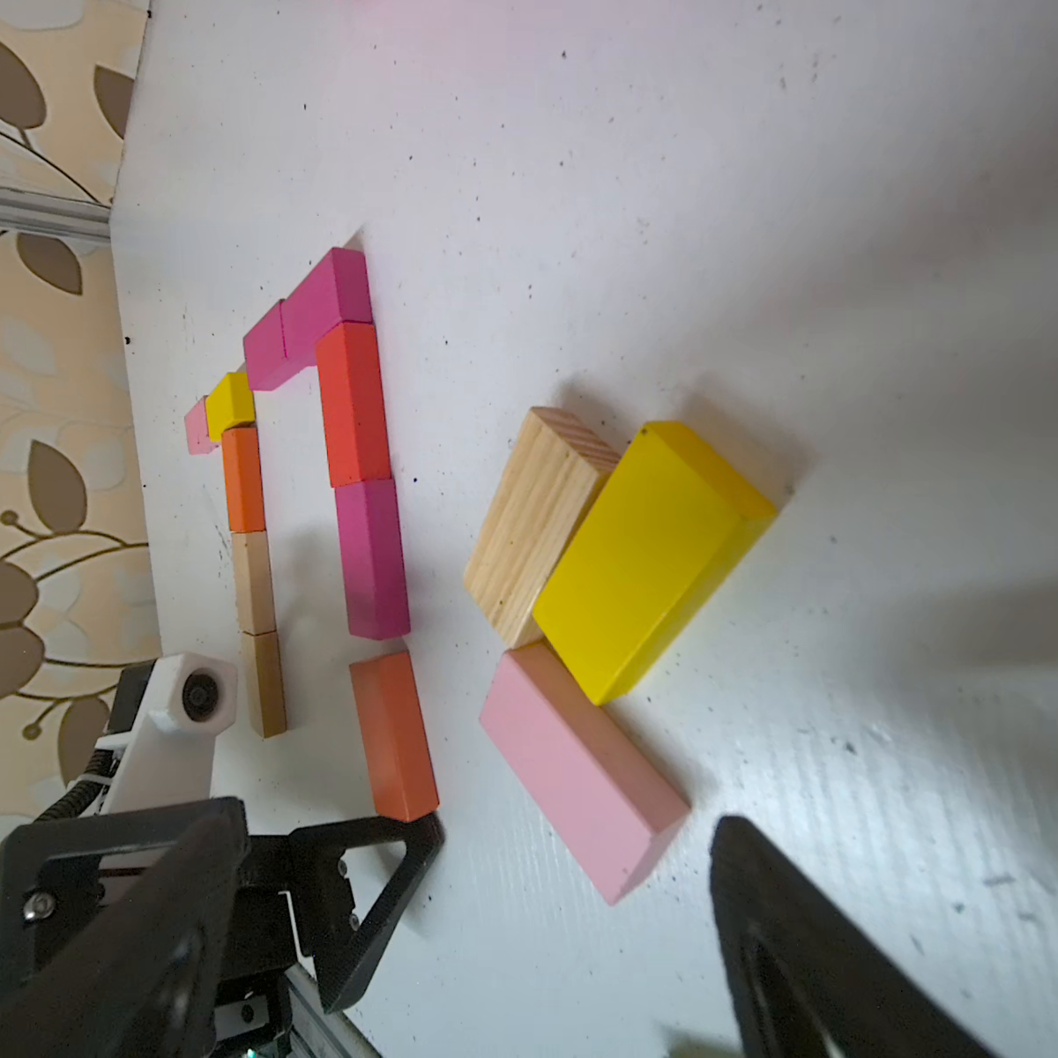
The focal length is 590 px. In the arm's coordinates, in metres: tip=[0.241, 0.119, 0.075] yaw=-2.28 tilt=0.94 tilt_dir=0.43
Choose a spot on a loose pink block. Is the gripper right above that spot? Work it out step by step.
Loose pink block: at (579, 773)
Going straight down, the gripper lands at: (698, 731)
Error right in the image: about -0.024 m
Error up in the image: about -0.017 m
Image right, in the arm's axes = (cos(yaw), sin(yaw)) = (cos(-2.28), sin(-2.28)) = (-0.651, -0.759)
Image up, in the arm's axes = (-sin(yaw), cos(yaw)) = (0.759, -0.651)
Move = error right * image right + error up * image up = -0.024 * (-0.651, -0.759) + (-0.017) * (0.759, -0.651) = (0.003, 0.029) m
Goal = tip + move = (0.241, 0.119) + (0.003, 0.029) = (0.244, 0.148) m
Length of the move = sqrt(0.003^2 + 0.029^2) = 0.029 m
Lined up (within 0.02 m)? 0.029 >= 0.02, so no
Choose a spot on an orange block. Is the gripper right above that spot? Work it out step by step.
Orange block: at (394, 733)
Going straight down, the gripper lands at: (698, 731)
Error right in the image: about -0.116 m
Error up in the image: about -0.042 m
Image right, in the arm's axes = (cos(yaw), sin(yaw)) = (cos(-2.28), sin(-2.28)) = (-0.651, -0.759)
Image up, in the arm's axes = (-sin(yaw), cos(yaw)) = (0.759, -0.651)
Move = error right * image right + error up * image up = -0.116 * (-0.651, -0.759) + (-0.042) * (0.759, -0.651) = (0.044, 0.115) m
Goal = tip + move = (0.241, 0.119) + (0.044, 0.115) = (0.285, 0.234) m
Length of the move = sqrt(0.044^2 + 0.115^2) = 0.123 m
Lined up (within 0.02 m)? 0.123 >= 0.02, so no
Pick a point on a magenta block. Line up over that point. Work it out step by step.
Magenta block: at (372, 557)
Going straight down, the gripper lands at: (698, 731)
Error right in the image: about -0.129 m
Error up in the image: about 0.021 m
Image right, in the arm's axes = (cos(yaw), sin(yaw)) = (cos(-2.28), sin(-2.28)) = (-0.651, -0.759)
Image up, in the arm's axes = (-sin(yaw), cos(yaw)) = (0.759, -0.651)
Move = error right * image right + error up * image up = -0.129 * (-0.651, -0.759) + 0.021 * (0.759, -0.651) = (0.100, 0.084) m
Goal = tip + move = (0.241, 0.119) + (0.100, 0.084) = (0.341, 0.203) m
Length of the move = sqrt(0.100^2 + 0.084^2) = 0.131 m
Lined up before the move (within 0.02 m)? 0.131 >= 0.02, so no
